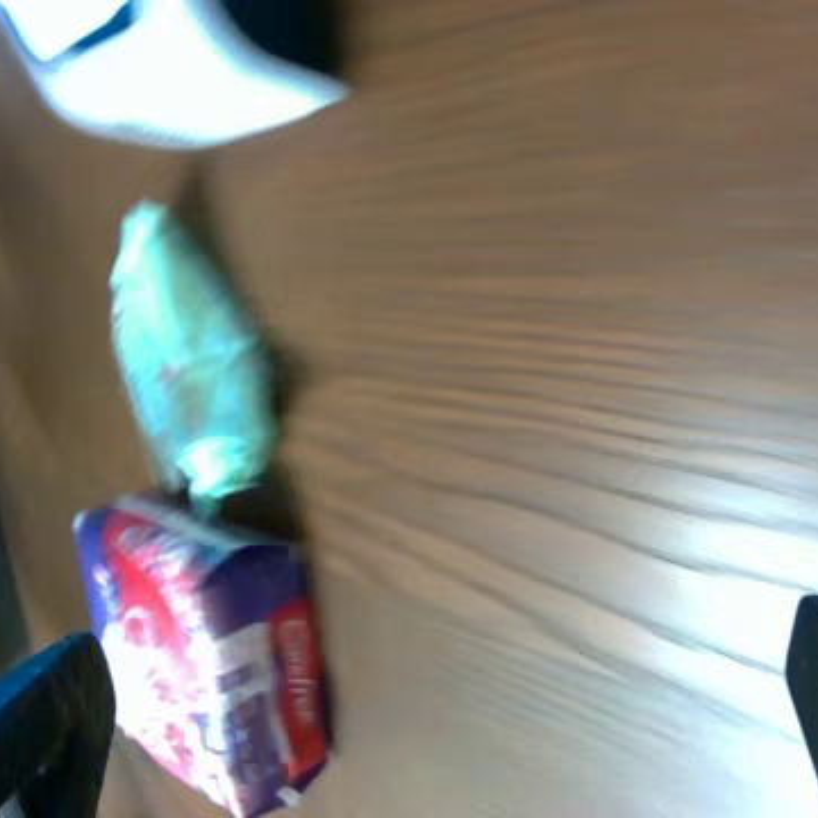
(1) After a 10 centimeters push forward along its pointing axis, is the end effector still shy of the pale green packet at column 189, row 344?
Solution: yes
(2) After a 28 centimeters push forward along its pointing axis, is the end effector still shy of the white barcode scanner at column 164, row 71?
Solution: no
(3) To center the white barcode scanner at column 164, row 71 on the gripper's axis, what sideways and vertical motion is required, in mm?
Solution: left: 80, then up: 71
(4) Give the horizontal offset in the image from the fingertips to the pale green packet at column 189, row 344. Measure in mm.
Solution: left: 100
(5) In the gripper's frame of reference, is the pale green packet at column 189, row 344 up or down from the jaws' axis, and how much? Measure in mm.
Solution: down: 33
